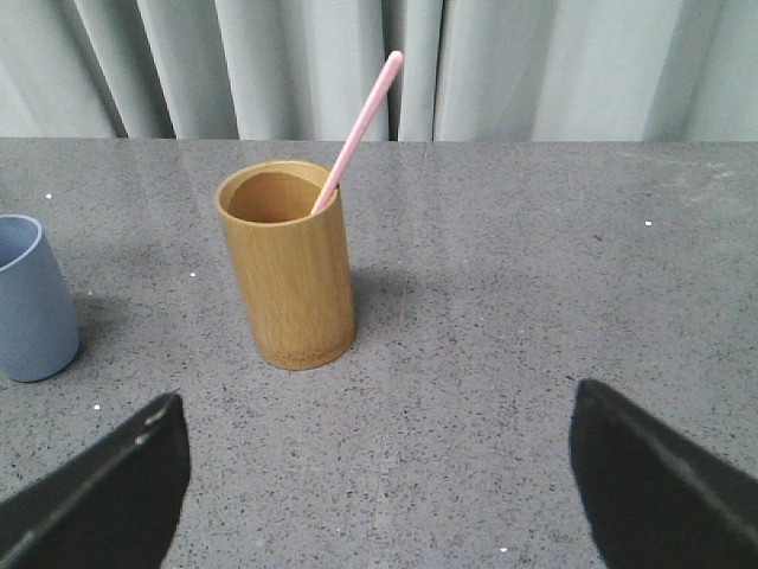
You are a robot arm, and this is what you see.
in gripper frame, up/down to the pale pink chopstick?
(A) up: 0.06 metres (B) down: 0.06 metres
A
sideways offset the blue cup vs gripper
(A) right: 0.23 metres (B) left: 0.23 metres
B
Is the pale pink chopstick still farther away than 0.45 metres along the line the tool tip is pointing?
(A) Yes (B) No
B
